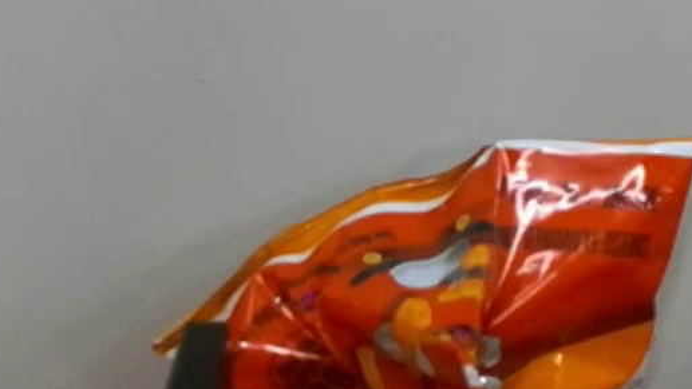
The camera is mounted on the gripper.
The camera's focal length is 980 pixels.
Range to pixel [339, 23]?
21.5 cm
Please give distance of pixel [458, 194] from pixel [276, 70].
4.8 cm
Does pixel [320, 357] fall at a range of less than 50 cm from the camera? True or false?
true
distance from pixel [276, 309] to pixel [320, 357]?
1.3 cm
